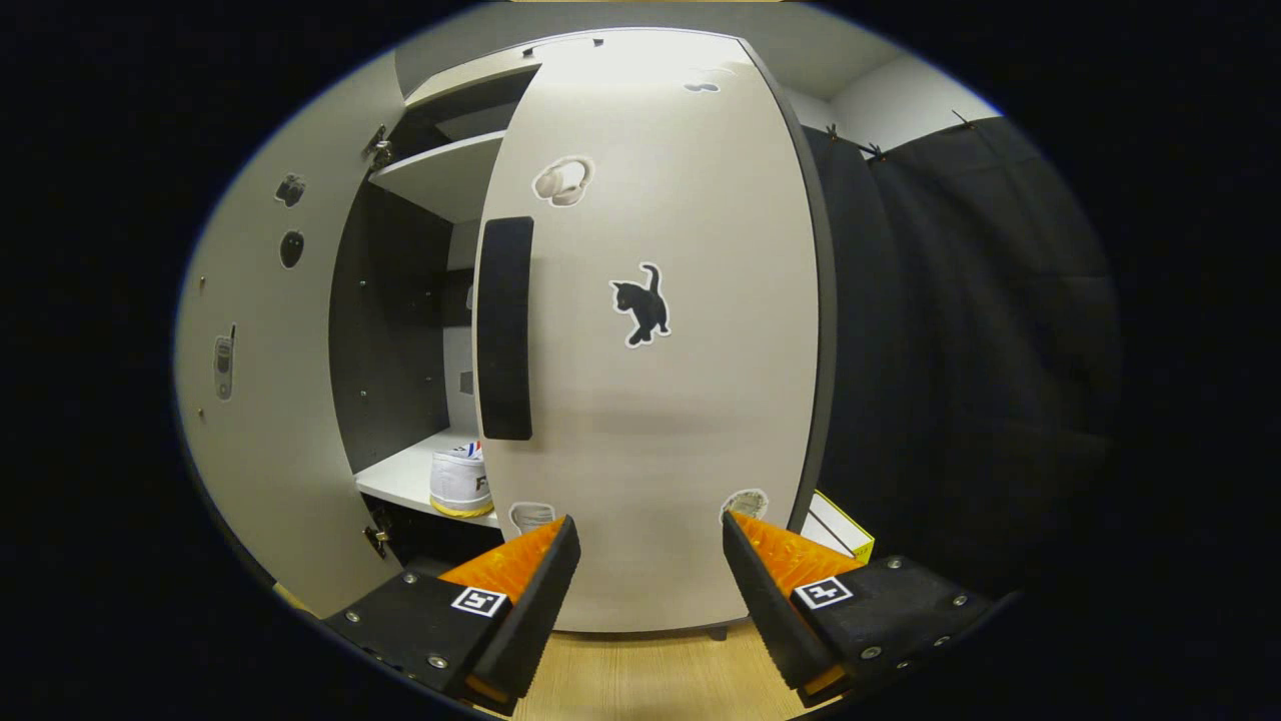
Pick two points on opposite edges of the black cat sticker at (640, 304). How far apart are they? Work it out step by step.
Real size ≈ 3.3 cm
Endpoints: (615, 310), (665, 299)
Size in pixels = sqrt((665 - 615)^2 + (310 - 299)^2) = 51 px
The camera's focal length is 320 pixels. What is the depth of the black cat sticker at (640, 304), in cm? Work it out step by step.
Distance from the camera = focal length * real size / size in pixels = 320 * 3.3 / 51 = 20.7 cm
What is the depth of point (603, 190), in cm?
18.7
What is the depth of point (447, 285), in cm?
51.1
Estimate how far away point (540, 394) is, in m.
0.200
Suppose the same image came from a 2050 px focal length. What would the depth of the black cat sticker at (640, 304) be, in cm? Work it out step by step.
Distance from the camera = focal length * real size / size in pixels = 2050 * 3.3 / 51 = 132.6 cm
